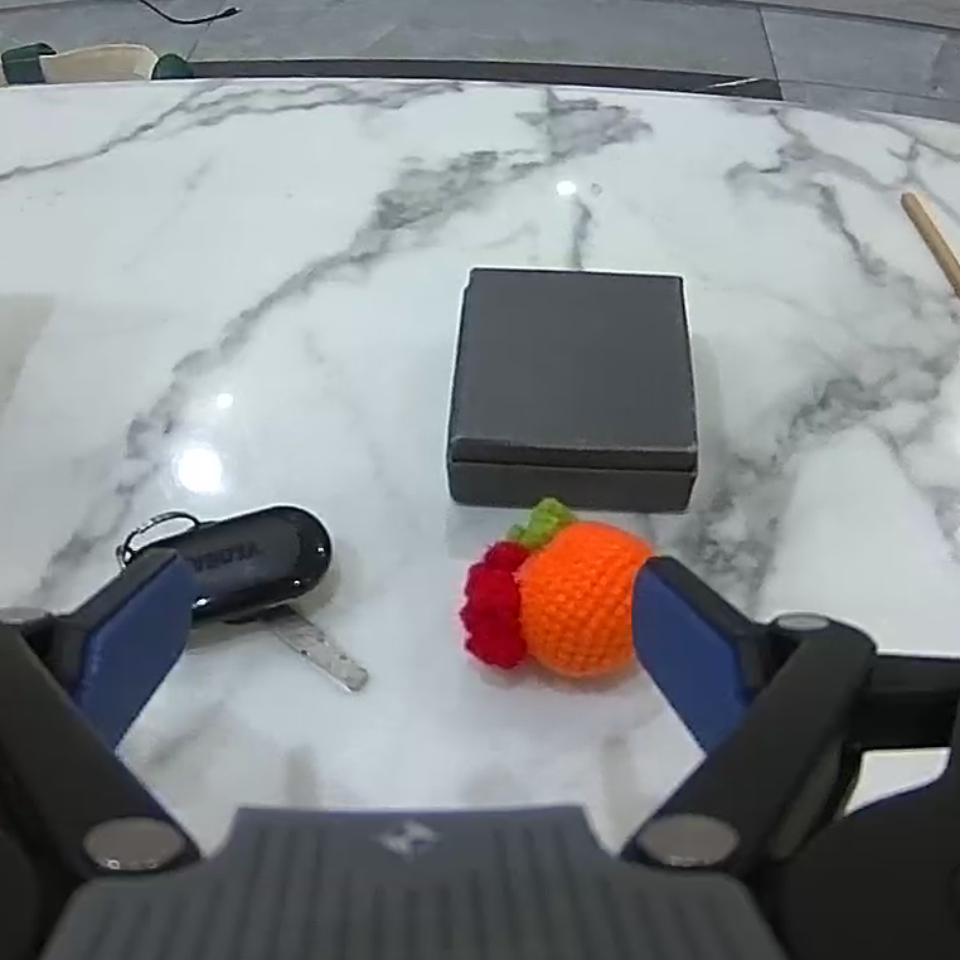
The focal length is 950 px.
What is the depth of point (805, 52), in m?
1.165
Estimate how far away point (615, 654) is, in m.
0.234
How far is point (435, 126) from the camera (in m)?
0.427
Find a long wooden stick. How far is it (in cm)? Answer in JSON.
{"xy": [958, 275], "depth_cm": 33.7}
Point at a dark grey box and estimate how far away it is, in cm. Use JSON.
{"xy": [572, 388], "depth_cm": 28.1}
